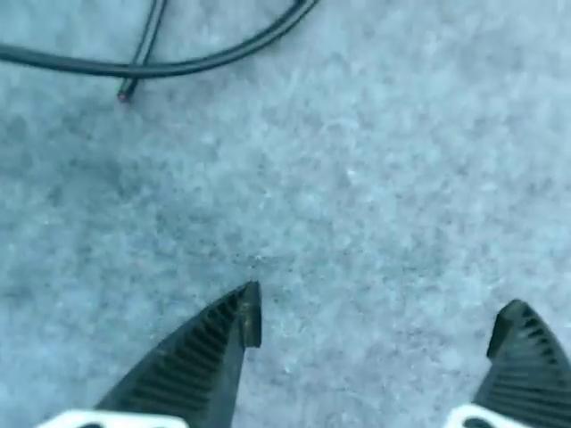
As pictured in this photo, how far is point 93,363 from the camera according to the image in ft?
0.37

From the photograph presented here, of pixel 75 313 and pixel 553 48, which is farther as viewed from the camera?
pixel 553 48

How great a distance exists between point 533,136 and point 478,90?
0.97 inches

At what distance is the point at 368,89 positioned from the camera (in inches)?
4.99

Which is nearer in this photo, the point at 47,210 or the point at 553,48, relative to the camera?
the point at 47,210

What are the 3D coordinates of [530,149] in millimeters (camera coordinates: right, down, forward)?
(78, -22, 135)

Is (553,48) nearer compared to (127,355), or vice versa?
(127,355)

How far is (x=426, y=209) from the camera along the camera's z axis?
129 millimetres

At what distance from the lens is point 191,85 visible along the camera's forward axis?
119 mm

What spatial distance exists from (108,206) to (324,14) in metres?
0.09

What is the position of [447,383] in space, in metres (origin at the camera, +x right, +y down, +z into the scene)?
(0.048, 0.054, 0.130)

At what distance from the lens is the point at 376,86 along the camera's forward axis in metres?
0.13

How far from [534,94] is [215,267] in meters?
0.12

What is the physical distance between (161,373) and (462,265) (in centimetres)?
9.6

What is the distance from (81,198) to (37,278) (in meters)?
0.03

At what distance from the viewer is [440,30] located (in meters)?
0.13

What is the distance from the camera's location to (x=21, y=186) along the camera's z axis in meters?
0.11

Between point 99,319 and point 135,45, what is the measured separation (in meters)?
0.08

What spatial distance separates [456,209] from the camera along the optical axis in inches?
5.15

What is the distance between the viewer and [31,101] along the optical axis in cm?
11.2

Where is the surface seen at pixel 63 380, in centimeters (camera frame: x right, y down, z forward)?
(-6.5, 4.6, 11.2)
